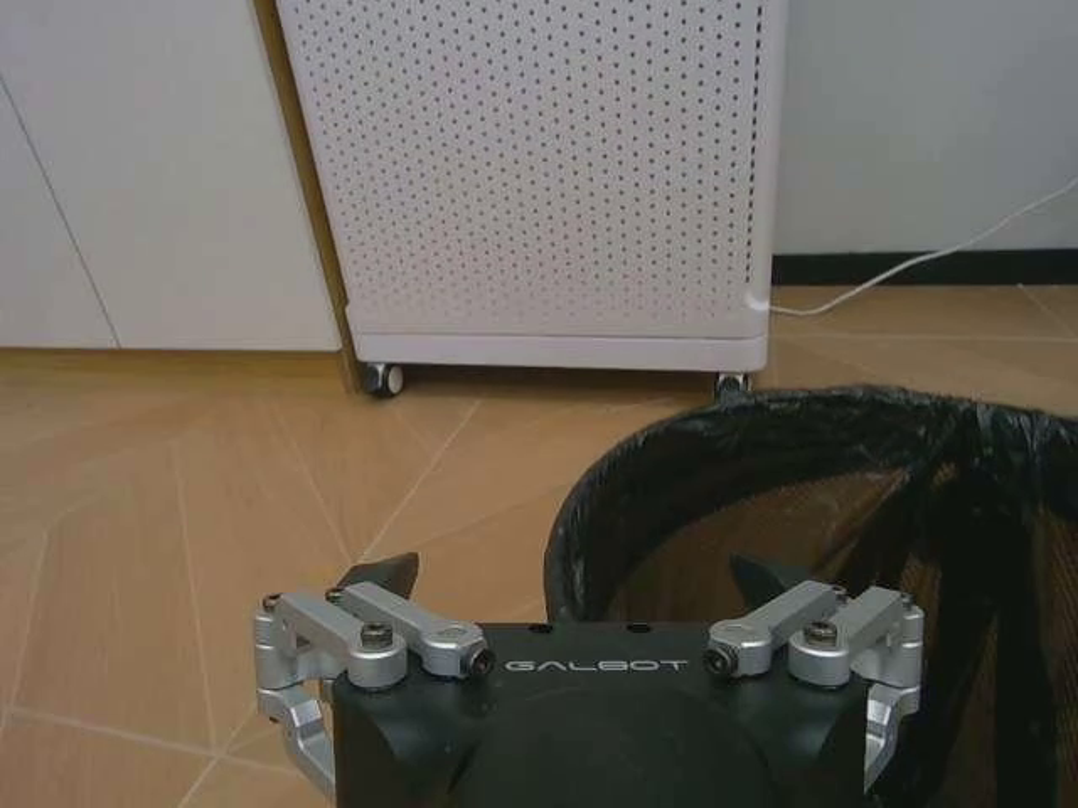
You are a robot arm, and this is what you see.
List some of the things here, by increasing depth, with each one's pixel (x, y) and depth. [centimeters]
white perforated metal cabinet: [519, 182], 75.4 cm
white cupboard: [155, 127], 82.8 cm

